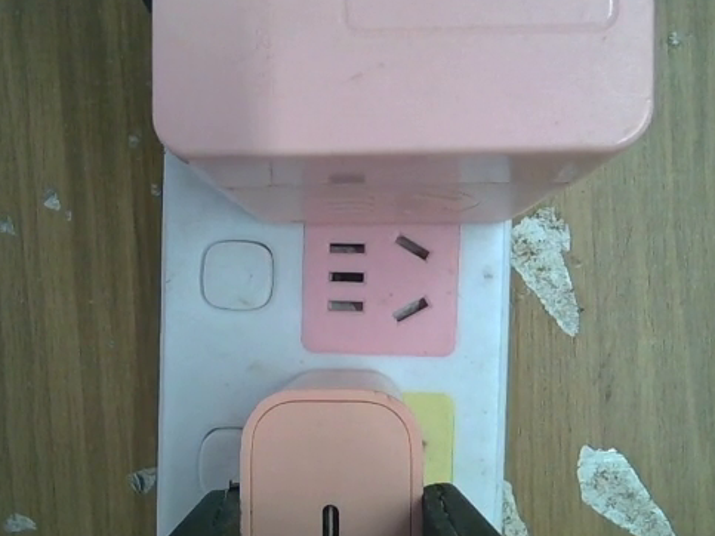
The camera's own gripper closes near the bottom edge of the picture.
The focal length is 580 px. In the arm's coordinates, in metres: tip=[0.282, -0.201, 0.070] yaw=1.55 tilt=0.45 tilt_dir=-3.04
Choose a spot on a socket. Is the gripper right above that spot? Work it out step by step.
Socket: at (379, 283)
Going straight down, the gripper lands at: (334, 523)
Error right in the picture ≈ 0.009 m
Error up in the picture ≈ 0.041 m
Picture right, in the arm's axes = (cos(yaw), sin(yaw)) = (cos(1.55), sin(1.55)) = (0.021, 1.000)
Picture up, in the arm's axes = (-sin(yaw), cos(yaw)) = (-1.000, 0.021)
Move = error right · picture right + error up · picture up = 0.009 · (0.021, 1.000) + 0.041 · (-1.000, 0.021) = (-0.041, 0.010) m
New position = tip + move = (0.282, -0.201) + (-0.041, 0.010) = (0.241, -0.191) m
Distance to move = √((-0.041)² + 0.010²) = 0.042 m
Lined up (within 0.02 m)? 0.042 ≥ 0.02, so no
